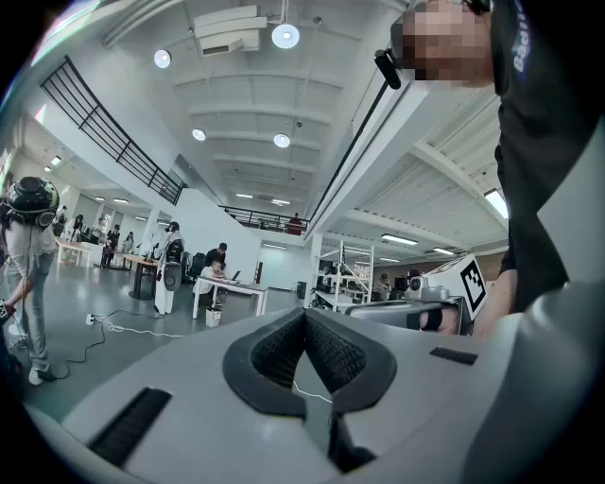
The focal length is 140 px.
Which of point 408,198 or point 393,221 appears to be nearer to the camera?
point 408,198

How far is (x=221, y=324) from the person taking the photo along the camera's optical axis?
2030 mm

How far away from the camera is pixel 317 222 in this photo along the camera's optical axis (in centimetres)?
426.1

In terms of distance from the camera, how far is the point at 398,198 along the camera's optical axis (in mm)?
2358

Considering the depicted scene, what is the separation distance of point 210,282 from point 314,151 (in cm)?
599.2

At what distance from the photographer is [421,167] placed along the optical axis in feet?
4.961

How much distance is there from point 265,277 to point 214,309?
14.684 ft

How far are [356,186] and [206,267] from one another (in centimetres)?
299.5

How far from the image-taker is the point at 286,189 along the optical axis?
28.148 ft

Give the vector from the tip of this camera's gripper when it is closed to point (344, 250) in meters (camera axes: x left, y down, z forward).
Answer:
(-0.672, 0.115, 2.162)

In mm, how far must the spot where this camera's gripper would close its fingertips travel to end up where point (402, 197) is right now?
2949

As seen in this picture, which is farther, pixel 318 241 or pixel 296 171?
pixel 296 171

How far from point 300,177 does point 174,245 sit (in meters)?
6.720

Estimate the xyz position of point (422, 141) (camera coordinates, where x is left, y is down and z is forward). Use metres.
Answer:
(-1.309, -1.083, 1.106)

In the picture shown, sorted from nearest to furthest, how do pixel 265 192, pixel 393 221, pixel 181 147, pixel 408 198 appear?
pixel 408 198
pixel 393 221
pixel 181 147
pixel 265 192

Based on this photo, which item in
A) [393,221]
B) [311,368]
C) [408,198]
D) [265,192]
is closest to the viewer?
[311,368]

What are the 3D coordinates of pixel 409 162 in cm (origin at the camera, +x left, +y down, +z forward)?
(-141.4, -102.9, 149.3)

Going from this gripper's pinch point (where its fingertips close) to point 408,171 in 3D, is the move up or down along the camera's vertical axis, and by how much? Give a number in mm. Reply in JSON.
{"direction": "up", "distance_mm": 1035}

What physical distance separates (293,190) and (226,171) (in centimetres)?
416.9

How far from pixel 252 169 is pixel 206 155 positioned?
2.540m

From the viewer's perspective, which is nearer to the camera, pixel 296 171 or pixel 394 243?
pixel 394 243

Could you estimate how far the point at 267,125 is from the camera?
4460 millimetres

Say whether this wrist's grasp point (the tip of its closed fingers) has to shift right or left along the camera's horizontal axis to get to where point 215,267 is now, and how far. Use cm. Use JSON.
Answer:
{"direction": "left", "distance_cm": 172.7}

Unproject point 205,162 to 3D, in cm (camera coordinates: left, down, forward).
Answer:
(497.7, -398.2, 595.9)

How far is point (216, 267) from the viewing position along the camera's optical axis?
2.541 meters

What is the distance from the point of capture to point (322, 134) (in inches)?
182.05

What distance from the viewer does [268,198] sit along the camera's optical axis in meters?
9.391
